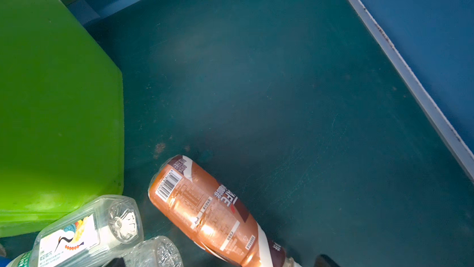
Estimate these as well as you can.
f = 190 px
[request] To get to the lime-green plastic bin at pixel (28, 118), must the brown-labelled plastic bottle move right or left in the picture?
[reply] left
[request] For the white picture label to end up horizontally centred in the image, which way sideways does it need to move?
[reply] right
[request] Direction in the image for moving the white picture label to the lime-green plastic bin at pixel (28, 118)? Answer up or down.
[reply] up
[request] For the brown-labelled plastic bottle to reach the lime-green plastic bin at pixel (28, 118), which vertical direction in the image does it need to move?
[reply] up
